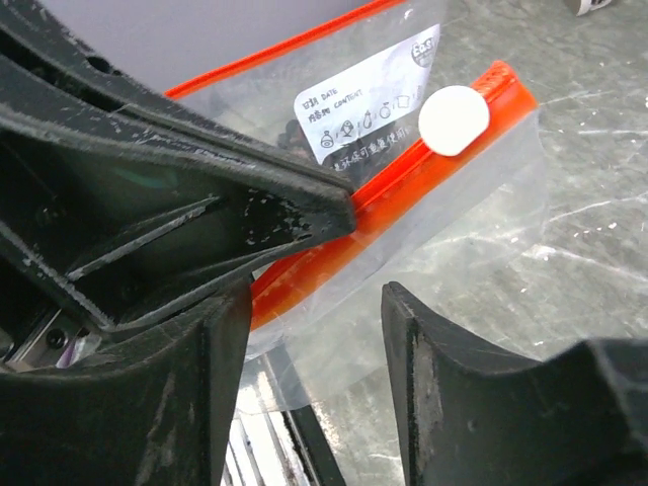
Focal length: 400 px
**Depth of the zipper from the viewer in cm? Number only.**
10.5

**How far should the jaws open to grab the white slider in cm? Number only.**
1.6

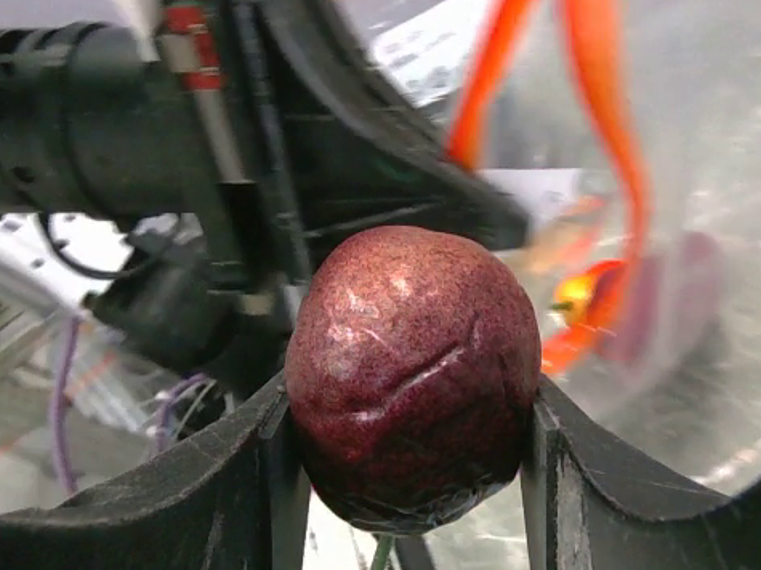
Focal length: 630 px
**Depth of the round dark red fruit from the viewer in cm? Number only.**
10.5

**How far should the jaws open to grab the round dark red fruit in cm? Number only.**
4.8

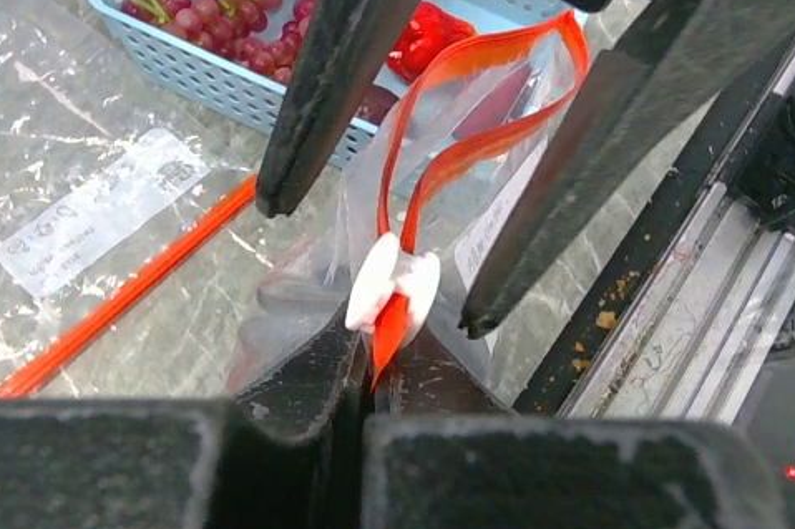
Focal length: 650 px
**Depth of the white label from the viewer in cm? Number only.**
43.4

